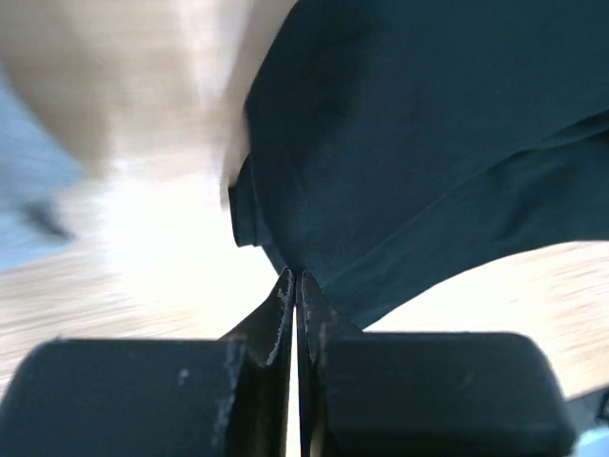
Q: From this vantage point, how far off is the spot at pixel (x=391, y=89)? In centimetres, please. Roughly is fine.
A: 21 centimetres.
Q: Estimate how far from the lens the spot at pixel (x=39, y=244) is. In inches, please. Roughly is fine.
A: 6 inches.
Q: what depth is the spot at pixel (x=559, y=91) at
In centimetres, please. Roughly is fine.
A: 22 centimetres.
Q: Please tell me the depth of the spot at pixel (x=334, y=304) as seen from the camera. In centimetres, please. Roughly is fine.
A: 31 centimetres.
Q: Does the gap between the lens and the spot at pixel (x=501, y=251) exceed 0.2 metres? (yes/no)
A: Yes.
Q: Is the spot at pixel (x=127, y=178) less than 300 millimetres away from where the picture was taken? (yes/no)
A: Yes.
